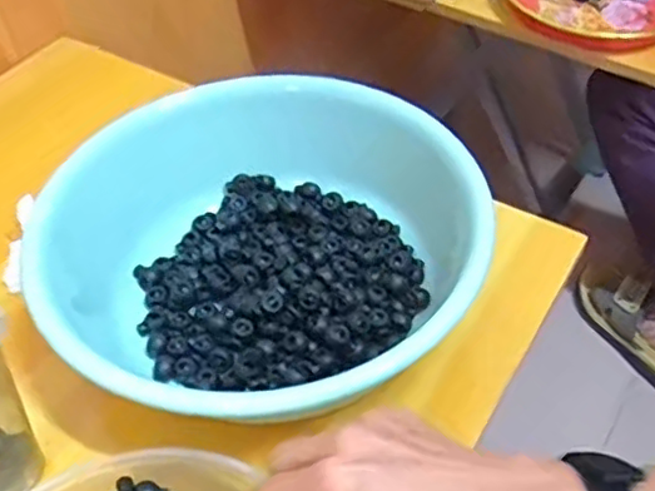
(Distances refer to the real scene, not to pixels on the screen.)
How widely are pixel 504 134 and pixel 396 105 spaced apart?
597 millimetres

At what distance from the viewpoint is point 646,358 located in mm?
1047

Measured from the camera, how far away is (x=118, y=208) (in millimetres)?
564

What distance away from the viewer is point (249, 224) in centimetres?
60.1

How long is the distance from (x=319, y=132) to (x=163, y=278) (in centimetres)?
16.7

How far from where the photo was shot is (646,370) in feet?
3.438

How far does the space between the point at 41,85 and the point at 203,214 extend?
0.277 metres

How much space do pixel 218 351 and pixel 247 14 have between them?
85.5 cm

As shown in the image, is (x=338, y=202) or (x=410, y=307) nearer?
(x=410, y=307)

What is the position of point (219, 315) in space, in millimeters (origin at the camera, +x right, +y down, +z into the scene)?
(-76, 50, 539)

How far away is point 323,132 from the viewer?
0.597 metres

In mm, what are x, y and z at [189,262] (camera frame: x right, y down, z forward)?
(-105, 14, 585)

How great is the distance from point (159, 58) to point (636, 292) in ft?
2.436

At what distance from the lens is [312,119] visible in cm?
59.3

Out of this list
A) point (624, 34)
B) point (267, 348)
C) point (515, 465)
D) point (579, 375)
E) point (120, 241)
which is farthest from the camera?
point (579, 375)

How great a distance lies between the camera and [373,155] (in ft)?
1.927

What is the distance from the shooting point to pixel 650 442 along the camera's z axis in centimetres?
99.8

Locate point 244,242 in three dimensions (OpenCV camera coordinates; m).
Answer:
(-0.063, -0.002, 0.587)

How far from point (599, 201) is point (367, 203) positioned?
849 millimetres

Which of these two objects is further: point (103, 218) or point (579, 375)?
point (579, 375)

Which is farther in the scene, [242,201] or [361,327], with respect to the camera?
[242,201]

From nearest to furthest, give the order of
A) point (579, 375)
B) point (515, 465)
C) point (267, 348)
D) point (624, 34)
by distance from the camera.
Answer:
1. point (515, 465)
2. point (267, 348)
3. point (624, 34)
4. point (579, 375)

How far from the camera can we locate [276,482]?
13.69 inches
